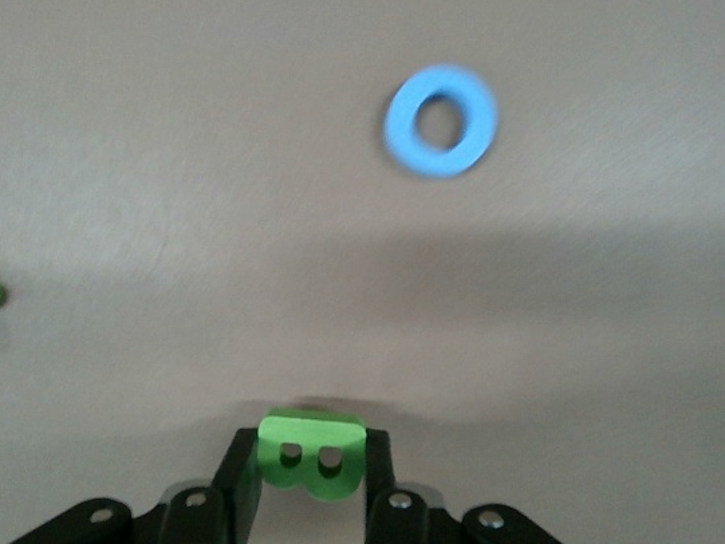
Operator: Estimate how far from the lens the point at x=252, y=436 is.
Robot: 15.8 centimetres
Operator: Camera distance of the point at x=477, y=296?
Robot: 17.1 centimetres
Operator: Give the depth of the point at x=635, y=63 relative to the camera.
Robot: 16.8 centimetres
Operator: If you measured straight from the point at x=477, y=296 to the point at x=205, y=496 with a ruler, what would you get?
Robot: 10.1 centimetres
Operator: What's the extra depth of the point at x=684, y=480 beyond the point at x=205, y=496?
Robot: 5.5 centimetres
Operator: Could you work out the distance between the point at x=193, y=398 and the point at x=684, y=480?
Robot: 16.7 centimetres
Operator: If I'm looking through this camera, how far away is the point at x=193, y=398?
Robot: 17.1 centimetres
Operator: Tell me the distance from the viewpoint to the point at x=280, y=516.
Robot: 17.4 centimetres
